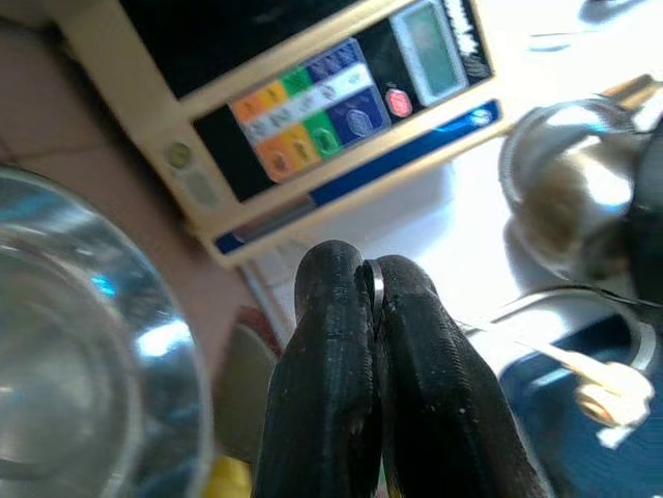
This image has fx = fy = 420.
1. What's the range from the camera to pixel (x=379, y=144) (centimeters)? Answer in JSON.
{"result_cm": 32.0}
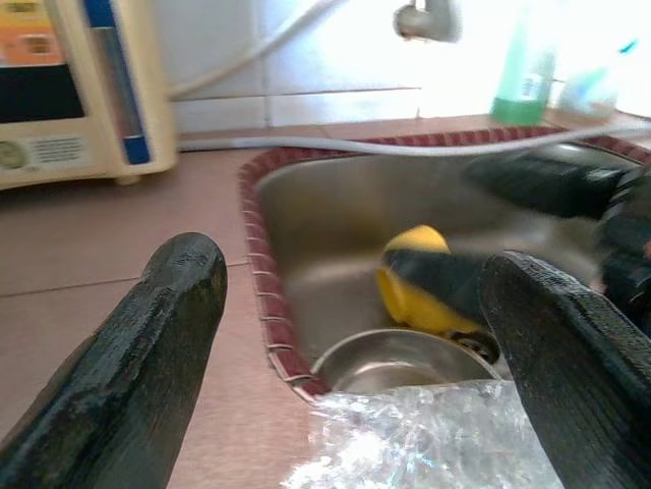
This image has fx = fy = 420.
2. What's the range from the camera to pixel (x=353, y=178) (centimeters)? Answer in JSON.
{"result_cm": 43.9}
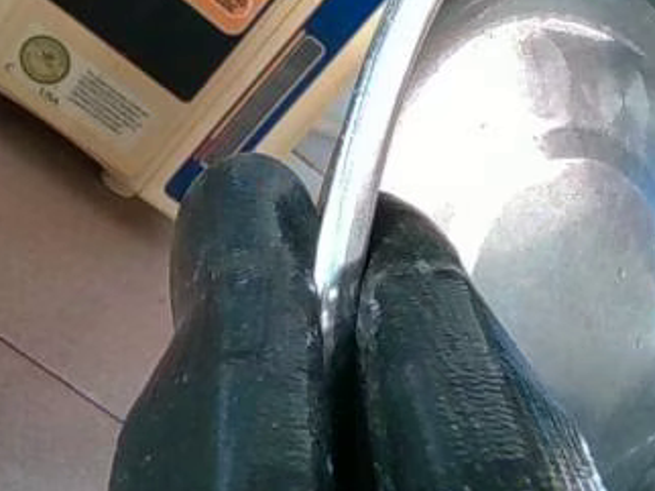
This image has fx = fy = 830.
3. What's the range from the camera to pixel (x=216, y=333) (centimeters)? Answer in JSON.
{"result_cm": 6.5}
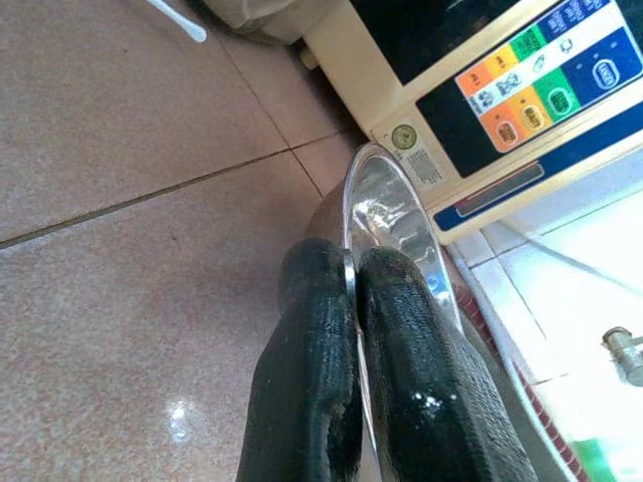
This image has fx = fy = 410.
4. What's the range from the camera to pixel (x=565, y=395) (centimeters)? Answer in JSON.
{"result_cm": 54.6}
